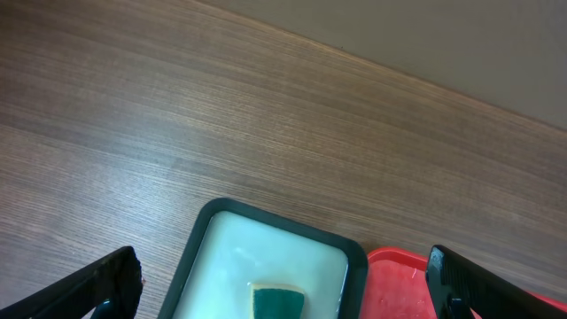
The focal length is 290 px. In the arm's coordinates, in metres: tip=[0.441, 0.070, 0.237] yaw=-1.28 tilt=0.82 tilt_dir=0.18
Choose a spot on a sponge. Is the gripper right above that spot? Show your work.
Sponge: pixel (278, 299)
Where the gripper would land: (255, 264)
Gap right in the picture ≈ 0.023 m
Gap up in the picture ≈ -0.033 m
Picture right, in the arm's axes = (cos(yaw), sin(yaw)) = (cos(-1.28), sin(-1.28)) = (0.287, -0.958)
Picture up, in the arm's axes = (-sin(yaw), cos(yaw)) = (0.958, 0.287)
Move = gap right × picture right + gap up × picture up = 0.023 × (0.287, -0.958) + (-0.033) × (0.958, 0.287) = (-0.025, -0.032) m
Target = tip + move = (0.441, 0.070) + (-0.025, -0.032) = (0.416, 0.038) m
Length of the move = √((-0.025)² + (-0.032)²) = 0.041 m
Lined up (within 0.02 m)? 0.041 ≥ 0.02, so no
